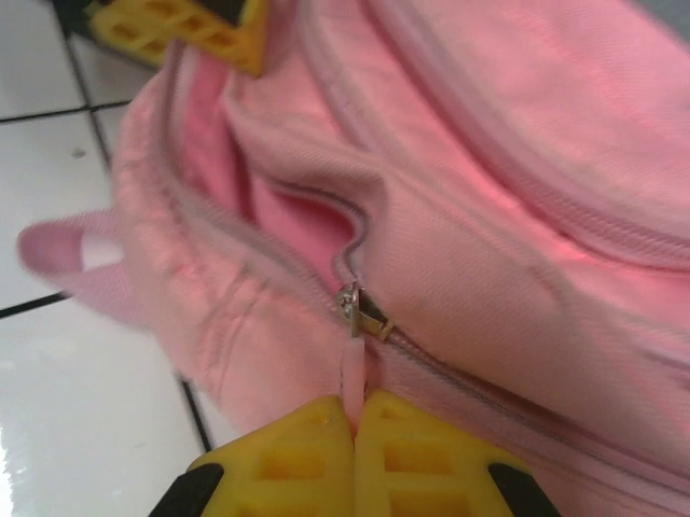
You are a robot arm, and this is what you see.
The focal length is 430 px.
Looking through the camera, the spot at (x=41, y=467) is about 133 millimetres away.
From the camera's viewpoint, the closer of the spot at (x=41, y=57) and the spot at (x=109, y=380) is the spot at (x=109, y=380).
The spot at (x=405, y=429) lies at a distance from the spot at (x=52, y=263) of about 157 millimetres.
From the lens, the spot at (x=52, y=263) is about 165 millimetres away.
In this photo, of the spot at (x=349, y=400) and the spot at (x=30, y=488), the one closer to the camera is the spot at (x=349, y=400).
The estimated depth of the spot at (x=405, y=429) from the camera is 73 millimetres.
